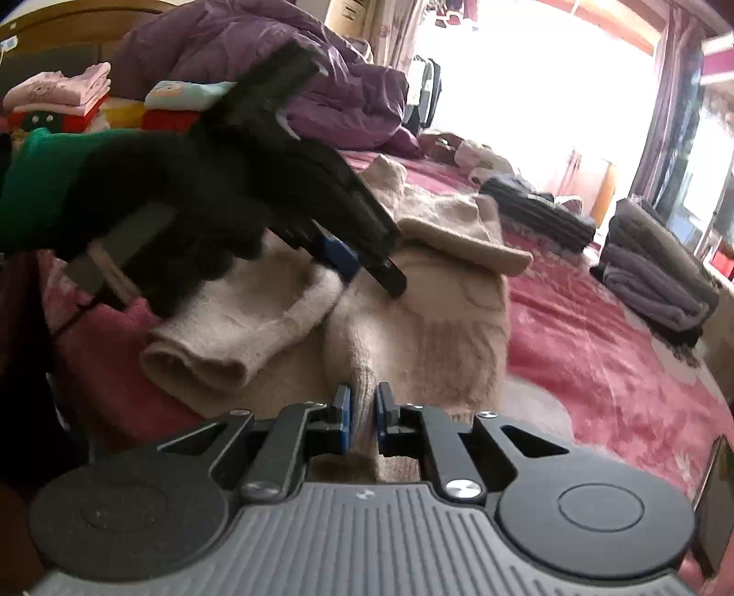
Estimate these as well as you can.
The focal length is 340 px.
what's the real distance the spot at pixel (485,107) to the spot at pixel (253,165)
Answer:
358 cm.
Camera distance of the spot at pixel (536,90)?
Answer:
257 cm.
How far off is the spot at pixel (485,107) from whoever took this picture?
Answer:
286 cm.
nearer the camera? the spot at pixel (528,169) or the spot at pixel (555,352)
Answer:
The spot at pixel (555,352).
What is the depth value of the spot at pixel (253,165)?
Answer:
16 cm.
